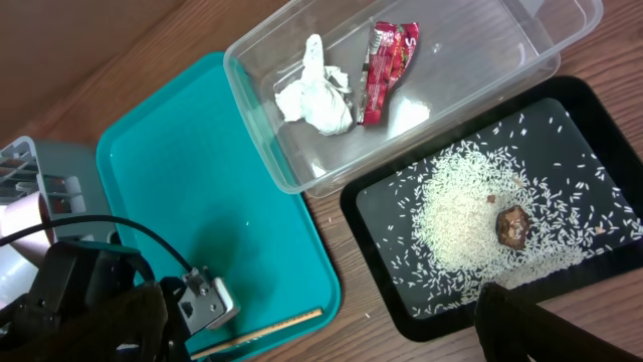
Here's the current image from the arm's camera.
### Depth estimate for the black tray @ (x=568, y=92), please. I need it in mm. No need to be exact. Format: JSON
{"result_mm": 331}

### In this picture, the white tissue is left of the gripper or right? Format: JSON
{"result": "left"}

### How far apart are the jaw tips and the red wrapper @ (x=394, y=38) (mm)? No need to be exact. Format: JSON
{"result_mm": 358}

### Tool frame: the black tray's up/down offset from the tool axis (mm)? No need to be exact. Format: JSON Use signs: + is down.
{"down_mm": -15}

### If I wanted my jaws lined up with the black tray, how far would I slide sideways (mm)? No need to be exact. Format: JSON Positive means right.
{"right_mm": 254}

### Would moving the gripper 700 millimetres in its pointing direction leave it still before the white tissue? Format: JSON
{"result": false}

